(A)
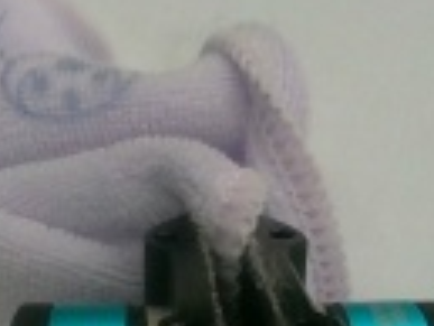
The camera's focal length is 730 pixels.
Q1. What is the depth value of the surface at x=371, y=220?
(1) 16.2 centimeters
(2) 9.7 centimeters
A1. (1) 16.2 centimeters

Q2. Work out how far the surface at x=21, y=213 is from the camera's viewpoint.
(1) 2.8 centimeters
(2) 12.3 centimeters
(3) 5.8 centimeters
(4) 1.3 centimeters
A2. (2) 12.3 centimeters

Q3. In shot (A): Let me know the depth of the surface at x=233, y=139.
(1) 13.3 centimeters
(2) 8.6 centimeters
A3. (1) 13.3 centimeters

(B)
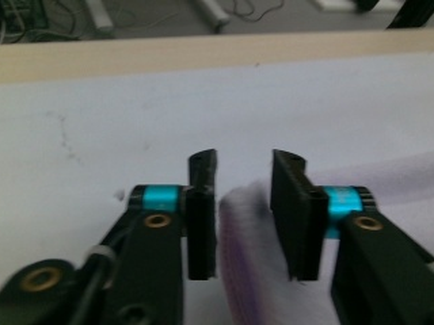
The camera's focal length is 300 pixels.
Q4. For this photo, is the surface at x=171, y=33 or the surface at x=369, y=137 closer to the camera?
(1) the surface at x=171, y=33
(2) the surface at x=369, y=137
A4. (2) the surface at x=369, y=137

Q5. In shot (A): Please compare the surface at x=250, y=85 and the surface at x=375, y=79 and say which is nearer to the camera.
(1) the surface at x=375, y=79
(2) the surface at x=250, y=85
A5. (2) the surface at x=250, y=85

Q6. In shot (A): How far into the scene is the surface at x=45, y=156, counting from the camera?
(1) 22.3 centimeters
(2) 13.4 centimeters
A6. (2) 13.4 centimeters

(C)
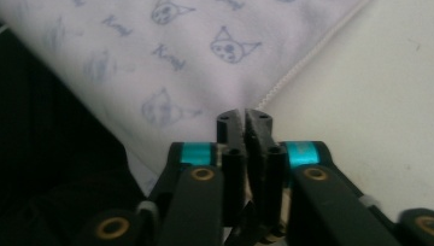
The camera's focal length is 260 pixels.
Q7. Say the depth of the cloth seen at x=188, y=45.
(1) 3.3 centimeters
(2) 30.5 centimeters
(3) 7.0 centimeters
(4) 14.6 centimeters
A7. (4) 14.6 centimeters

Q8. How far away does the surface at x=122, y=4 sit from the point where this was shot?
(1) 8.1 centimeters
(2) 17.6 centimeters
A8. (2) 17.6 centimeters

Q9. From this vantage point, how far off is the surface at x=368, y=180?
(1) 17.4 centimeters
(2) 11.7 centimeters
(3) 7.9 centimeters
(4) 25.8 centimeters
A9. (2) 11.7 centimeters

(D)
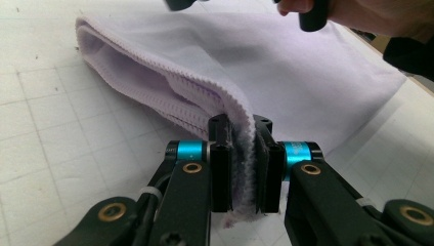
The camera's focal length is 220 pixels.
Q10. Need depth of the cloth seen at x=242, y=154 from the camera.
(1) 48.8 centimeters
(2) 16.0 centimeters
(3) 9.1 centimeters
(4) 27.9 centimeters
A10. (3) 9.1 centimeters

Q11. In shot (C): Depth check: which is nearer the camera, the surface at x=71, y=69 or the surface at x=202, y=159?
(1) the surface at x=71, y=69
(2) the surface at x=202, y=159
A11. (2) the surface at x=202, y=159

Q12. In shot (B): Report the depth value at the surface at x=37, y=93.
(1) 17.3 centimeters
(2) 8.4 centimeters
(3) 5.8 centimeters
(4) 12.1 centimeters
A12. (1) 17.3 centimeters

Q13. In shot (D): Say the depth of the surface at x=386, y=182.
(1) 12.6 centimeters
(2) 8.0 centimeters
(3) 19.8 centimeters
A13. (3) 19.8 centimeters

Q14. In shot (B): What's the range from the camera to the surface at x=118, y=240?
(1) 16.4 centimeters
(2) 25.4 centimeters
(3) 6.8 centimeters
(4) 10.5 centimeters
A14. (3) 6.8 centimeters

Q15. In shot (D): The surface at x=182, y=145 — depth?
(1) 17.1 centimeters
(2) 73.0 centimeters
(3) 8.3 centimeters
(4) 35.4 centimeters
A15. (3) 8.3 centimeters

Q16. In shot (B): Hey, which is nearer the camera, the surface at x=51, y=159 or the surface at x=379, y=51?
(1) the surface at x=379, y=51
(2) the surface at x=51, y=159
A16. (2) the surface at x=51, y=159

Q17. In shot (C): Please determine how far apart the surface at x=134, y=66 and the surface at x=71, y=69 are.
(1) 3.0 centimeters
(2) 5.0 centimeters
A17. (2) 5.0 centimeters

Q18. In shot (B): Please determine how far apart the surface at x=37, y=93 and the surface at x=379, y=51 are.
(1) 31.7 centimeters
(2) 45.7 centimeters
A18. (1) 31.7 centimeters

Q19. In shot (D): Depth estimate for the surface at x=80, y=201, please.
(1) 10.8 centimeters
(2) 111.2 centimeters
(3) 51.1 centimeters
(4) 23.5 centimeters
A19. (1) 10.8 centimeters

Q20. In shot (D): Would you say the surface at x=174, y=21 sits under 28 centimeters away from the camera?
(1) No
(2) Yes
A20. (2) Yes

